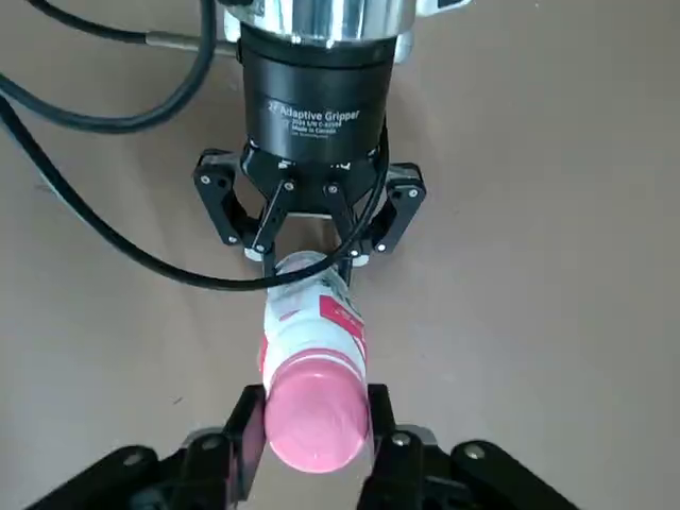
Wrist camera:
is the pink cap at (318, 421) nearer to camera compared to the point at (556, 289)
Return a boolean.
true
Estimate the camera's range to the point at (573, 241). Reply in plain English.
The point at (573, 241) sits about 34.7 centimetres away.
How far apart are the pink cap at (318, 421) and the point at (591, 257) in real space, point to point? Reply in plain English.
approx 30.8 centimetres
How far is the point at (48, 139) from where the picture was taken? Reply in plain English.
Its depth is about 32.2 centimetres.
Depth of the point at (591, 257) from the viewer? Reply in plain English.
Maybe 34.9 centimetres.
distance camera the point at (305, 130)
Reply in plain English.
It's about 19.7 centimetres away.
